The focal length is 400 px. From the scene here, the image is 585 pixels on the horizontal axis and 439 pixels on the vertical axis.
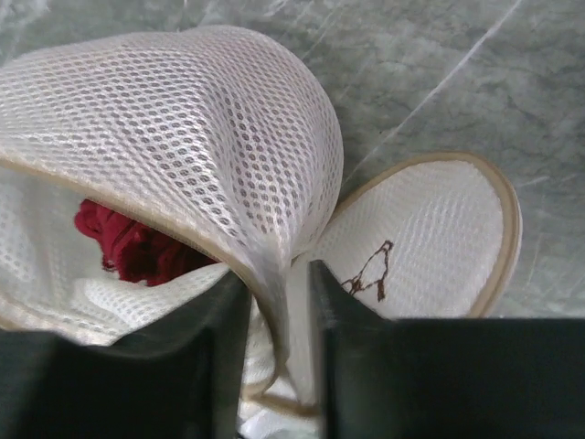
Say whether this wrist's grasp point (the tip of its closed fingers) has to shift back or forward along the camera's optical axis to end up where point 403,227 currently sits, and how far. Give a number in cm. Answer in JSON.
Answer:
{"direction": "forward", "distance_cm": 4.7}

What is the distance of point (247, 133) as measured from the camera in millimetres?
158

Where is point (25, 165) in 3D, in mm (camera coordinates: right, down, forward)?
(-81, -16, 120)

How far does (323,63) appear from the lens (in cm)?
25.1

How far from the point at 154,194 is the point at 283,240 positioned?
0.156 ft

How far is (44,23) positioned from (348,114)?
23.7 cm

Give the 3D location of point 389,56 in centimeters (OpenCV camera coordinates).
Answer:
(6.0, -10.0, 24.1)

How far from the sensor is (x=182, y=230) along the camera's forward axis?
0.120 meters

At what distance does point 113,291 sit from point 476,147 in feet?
0.719

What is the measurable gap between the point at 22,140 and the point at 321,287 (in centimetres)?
10.5

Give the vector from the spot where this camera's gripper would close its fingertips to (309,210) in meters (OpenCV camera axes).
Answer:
(0.011, -0.022, 0.021)

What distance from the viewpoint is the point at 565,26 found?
216 millimetres

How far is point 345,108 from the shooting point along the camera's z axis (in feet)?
0.828

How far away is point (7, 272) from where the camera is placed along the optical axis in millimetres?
195

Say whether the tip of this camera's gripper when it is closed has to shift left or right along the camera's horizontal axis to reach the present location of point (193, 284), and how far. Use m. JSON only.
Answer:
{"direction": "left", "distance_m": 0.039}

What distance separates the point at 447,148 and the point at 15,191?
0.776 ft

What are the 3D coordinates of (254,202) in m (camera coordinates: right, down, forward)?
(-0.014, -0.006, 0.145)

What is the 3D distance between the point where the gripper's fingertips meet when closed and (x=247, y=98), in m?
0.074

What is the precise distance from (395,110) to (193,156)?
155mm

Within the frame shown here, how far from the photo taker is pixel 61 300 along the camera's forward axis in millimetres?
202

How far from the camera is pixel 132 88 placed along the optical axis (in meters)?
0.145

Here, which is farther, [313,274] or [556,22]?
[556,22]

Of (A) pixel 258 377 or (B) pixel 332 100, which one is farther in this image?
(B) pixel 332 100

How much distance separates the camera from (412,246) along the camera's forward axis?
0.601 ft

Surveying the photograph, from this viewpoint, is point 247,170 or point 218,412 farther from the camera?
point 247,170

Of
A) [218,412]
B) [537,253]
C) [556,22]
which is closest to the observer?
[218,412]

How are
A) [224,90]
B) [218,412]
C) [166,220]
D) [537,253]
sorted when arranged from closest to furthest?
[218,412], [166,220], [224,90], [537,253]
